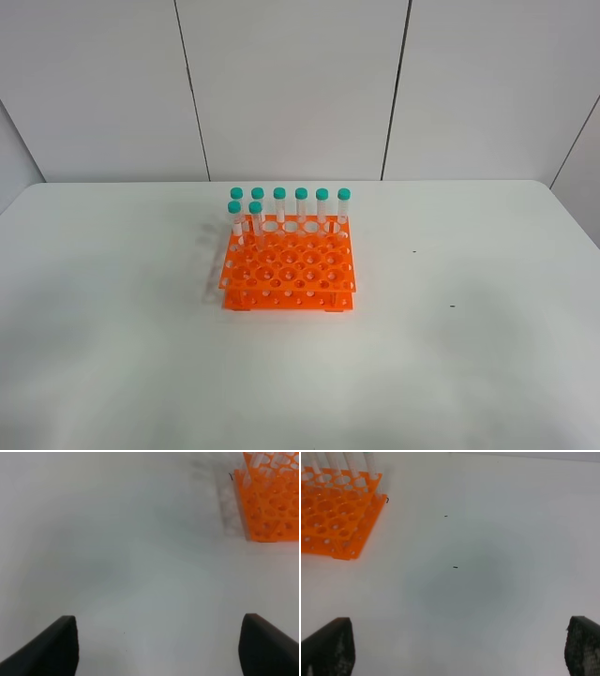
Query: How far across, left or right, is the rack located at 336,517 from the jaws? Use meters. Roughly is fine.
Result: left 0.19 m
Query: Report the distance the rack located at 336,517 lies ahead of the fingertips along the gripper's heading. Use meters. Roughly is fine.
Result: ~0.37 m
